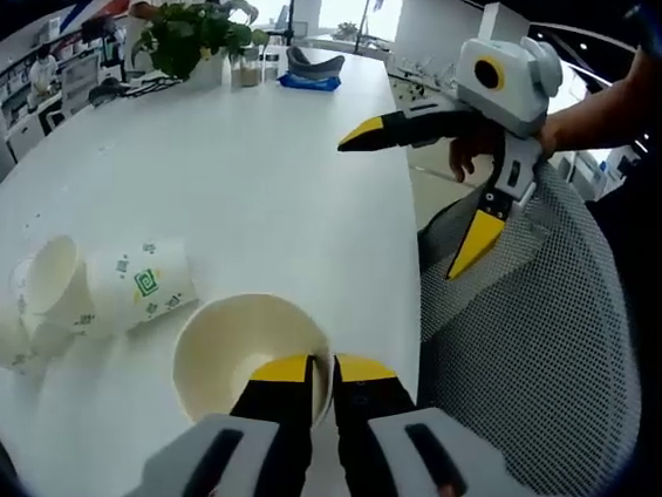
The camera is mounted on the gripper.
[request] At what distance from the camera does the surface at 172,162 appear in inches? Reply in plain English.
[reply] The estimated depth of the surface at 172,162 from the camera is 12.3in.
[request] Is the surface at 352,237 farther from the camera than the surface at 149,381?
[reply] yes
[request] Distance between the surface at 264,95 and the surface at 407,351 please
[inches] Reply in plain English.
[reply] A straight line from the surface at 264,95 to the surface at 407,351 would be 24.7in long.
